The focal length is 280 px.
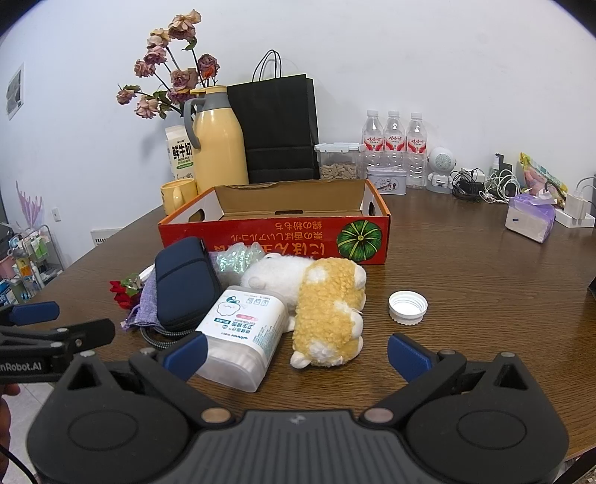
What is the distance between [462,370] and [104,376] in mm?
112

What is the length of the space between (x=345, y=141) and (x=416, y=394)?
814mm

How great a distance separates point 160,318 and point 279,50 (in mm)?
811

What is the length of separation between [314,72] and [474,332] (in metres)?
0.778

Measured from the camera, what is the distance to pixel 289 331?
258 millimetres

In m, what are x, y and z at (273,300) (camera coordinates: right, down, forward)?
(-0.022, 0.027, 0.234)

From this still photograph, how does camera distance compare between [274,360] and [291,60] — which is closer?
[274,360]

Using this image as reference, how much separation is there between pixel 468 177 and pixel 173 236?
75.2cm

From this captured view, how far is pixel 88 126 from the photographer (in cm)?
87.8

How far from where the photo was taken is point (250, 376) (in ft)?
0.614

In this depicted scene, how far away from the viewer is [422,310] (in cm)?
25.4

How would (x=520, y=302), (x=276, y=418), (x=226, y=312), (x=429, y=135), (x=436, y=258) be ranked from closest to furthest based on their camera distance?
(x=276, y=418) → (x=226, y=312) → (x=520, y=302) → (x=436, y=258) → (x=429, y=135)

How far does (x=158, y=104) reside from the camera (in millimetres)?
628

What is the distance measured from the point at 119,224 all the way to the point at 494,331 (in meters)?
1.412

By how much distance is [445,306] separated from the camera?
27.7 cm

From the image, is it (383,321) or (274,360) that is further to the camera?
(383,321)

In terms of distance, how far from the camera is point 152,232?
56.2 centimetres

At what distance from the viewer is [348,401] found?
0.189 m

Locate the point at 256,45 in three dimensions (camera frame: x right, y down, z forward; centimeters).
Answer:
(-12.9, -68.7, 64.0)

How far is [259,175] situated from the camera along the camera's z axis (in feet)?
2.470

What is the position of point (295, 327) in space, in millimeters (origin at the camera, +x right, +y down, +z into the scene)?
(-3, 48, 221)

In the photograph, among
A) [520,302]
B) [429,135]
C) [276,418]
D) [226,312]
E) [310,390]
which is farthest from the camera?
[429,135]

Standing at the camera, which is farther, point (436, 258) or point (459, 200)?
point (459, 200)
